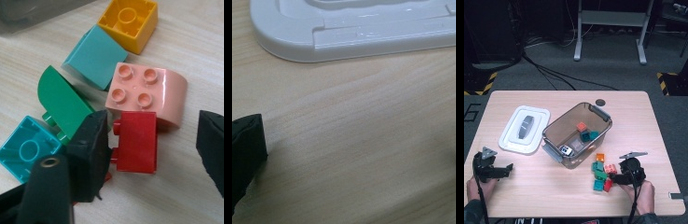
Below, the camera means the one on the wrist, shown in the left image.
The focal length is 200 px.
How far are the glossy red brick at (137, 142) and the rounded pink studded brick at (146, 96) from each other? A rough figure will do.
About 37 mm.
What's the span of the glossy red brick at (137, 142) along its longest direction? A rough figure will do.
About 27 mm.
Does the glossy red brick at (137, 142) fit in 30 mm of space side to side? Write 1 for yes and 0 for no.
1
